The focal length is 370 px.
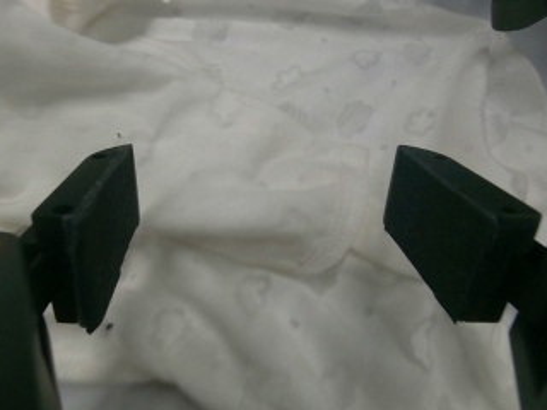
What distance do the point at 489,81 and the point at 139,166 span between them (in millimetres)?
184

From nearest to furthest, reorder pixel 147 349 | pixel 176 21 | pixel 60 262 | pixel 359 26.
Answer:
1. pixel 60 262
2. pixel 147 349
3. pixel 176 21
4. pixel 359 26

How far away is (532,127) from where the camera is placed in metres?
0.199

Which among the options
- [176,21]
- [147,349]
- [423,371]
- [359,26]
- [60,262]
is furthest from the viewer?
[359,26]

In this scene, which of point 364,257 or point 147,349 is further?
point 364,257

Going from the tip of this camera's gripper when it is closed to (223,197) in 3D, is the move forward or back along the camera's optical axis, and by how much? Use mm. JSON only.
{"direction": "forward", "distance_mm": 45}

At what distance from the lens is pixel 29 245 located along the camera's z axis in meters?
0.072

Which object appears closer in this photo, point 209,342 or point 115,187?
point 115,187

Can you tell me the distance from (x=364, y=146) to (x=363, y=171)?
13 mm

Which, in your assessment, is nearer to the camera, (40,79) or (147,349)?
(147,349)

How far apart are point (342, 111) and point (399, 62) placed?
0.151 feet

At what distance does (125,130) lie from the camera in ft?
0.498

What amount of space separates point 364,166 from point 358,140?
0.013 metres

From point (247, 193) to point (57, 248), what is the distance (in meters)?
0.091

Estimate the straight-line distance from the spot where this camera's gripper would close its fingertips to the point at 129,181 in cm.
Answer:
3.6

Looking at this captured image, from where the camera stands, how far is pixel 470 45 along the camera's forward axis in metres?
0.209

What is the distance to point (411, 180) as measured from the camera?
0.103 metres

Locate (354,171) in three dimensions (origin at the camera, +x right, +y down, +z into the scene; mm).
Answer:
(36, -15, 170)

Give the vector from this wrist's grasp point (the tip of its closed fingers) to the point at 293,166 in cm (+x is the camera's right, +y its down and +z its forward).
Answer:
(1.4, -1.2, 5.6)

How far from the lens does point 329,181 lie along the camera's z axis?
165 millimetres

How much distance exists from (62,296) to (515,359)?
0.095 meters

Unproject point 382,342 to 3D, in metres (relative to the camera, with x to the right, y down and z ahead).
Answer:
(0.042, 0.054, 0.148)

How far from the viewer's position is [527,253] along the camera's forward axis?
0.081m

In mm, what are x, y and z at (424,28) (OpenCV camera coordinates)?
(81, -95, 207)

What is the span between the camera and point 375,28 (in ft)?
0.656

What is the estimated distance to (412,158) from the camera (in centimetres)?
10.3

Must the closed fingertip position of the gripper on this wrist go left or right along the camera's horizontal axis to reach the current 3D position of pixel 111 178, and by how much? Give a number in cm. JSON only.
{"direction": "left", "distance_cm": 3.4}
